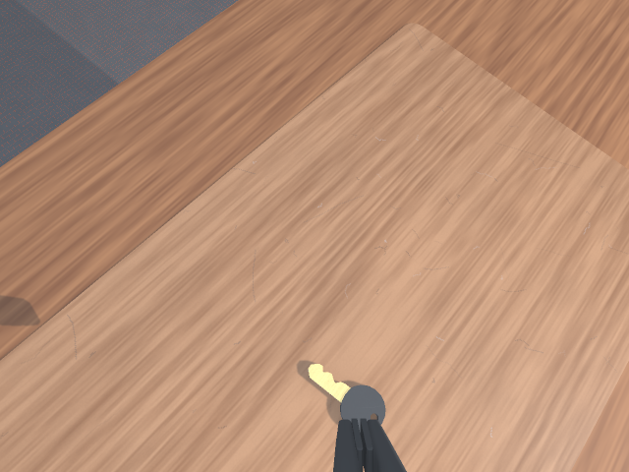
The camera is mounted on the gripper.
Seen from the camera, of point (211,105) and the key at (350,397) the further one is point (211,105).
Measured from the camera, point (310,56) is 27.3cm away.
Between point (194,36) and point (28,315), the one more in the foreground is point (28,315).
In this image, the depth of point (520,386) is roughly 20.3cm.
From where the picture was taken, point (545,351) is about 21.1cm away.
In the real scene, point (326,66) and the key at (350,397) are separated by 21.0cm, point to point.
The picture puts point (326,66) at a depth of 27.1cm.
